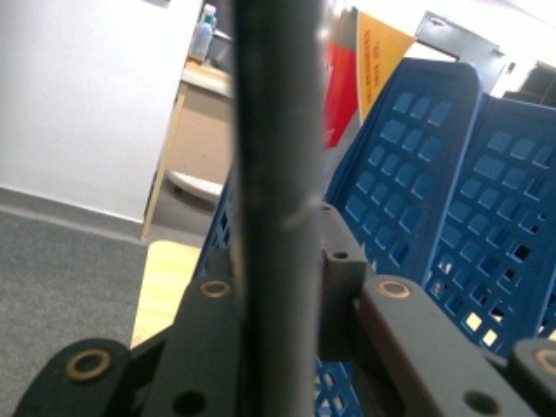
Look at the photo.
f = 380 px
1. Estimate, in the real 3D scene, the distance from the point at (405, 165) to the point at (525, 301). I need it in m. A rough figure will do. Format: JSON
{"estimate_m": 0.10}
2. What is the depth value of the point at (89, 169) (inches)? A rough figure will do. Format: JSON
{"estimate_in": 55}
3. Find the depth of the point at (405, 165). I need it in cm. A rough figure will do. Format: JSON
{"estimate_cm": 23}
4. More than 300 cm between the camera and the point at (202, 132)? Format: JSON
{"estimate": false}
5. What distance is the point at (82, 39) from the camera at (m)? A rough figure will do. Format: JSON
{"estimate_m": 1.21}
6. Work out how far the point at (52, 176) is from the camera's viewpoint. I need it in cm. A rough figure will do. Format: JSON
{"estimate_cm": 138}
